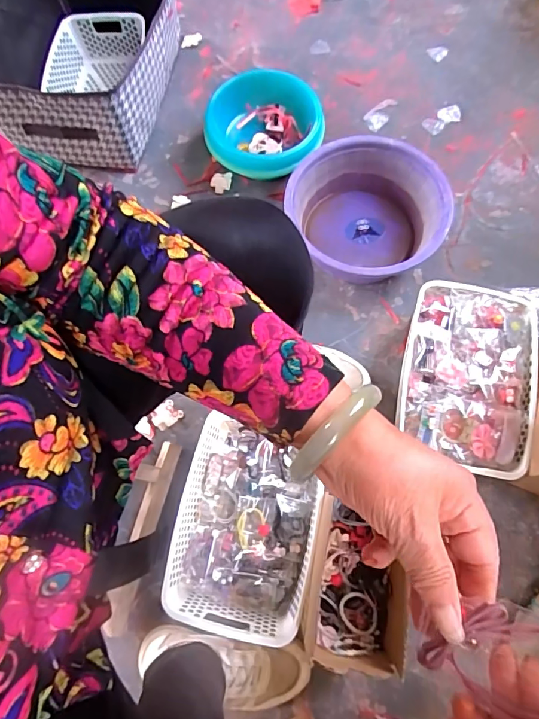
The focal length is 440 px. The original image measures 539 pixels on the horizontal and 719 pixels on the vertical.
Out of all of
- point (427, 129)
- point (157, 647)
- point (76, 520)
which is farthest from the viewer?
point (427, 129)

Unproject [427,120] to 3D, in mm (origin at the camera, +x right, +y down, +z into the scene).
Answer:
(351, -534, 952)

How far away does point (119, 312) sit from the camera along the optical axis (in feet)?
0.914

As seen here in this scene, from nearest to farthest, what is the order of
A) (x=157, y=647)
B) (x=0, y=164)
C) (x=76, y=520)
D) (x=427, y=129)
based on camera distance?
1. (x=0, y=164)
2. (x=76, y=520)
3. (x=157, y=647)
4. (x=427, y=129)

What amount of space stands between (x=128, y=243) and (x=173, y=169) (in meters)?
0.813

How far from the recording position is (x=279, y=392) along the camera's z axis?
25.2 centimetres

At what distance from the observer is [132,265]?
27.5cm

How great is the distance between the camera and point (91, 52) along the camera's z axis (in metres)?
1.086

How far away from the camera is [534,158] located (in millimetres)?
910

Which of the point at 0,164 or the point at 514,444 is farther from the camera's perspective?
the point at 514,444

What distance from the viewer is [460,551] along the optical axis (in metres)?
0.244

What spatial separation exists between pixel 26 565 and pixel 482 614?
0.235 meters

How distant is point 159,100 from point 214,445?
0.801 metres

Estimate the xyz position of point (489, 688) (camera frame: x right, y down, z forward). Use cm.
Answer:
(11.0, 16.4, 22.7)

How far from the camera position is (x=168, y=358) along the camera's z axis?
0.911 feet

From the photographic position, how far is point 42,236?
0.797ft

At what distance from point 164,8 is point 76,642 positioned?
44.59 inches

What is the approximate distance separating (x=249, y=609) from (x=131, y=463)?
1.232 ft

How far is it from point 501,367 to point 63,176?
0.667 meters

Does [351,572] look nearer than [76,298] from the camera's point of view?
No

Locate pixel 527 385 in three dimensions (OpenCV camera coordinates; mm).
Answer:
(405, 39, 693)

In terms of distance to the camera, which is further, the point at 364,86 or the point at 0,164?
the point at 364,86

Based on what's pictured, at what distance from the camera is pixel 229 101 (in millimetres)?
893
